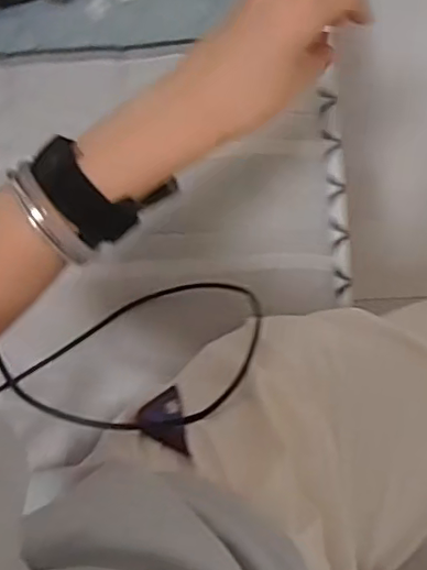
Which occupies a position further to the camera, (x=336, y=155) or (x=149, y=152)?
(x=336, y=155)

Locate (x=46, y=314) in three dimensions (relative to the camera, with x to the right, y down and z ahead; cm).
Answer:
(-15.4, 2.4, 61.4)

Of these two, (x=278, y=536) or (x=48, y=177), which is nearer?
(x=48, y=177)

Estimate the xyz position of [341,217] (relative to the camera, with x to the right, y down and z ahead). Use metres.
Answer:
(0.129, -0.069, 0.626)

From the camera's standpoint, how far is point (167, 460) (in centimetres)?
45.8

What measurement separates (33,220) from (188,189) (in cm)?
33.3

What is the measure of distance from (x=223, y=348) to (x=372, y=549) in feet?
0.655

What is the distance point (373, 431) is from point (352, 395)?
0.031 metres

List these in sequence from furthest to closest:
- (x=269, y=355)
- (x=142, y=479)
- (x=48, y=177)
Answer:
(x=269, y=355) > (x=142, y=479) > (x=48, y=177)

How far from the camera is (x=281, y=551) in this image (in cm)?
42.0

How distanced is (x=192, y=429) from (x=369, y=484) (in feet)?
0.489

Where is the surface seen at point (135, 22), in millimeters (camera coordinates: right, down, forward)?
(-84, -284, 662)

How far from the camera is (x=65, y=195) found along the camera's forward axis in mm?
308

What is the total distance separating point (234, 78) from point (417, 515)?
1.314 ft

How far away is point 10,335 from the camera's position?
0.609 m

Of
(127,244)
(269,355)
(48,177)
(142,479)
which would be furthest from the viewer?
(127,244)

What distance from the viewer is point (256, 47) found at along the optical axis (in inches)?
12.17

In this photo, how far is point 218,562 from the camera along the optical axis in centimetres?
37.4

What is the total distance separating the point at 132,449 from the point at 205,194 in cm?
26.9

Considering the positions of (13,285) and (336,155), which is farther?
(336,155)

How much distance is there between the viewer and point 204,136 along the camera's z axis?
12.68 inches

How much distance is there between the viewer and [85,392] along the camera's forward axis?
0.637 metres

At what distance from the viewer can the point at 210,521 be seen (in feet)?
1.291
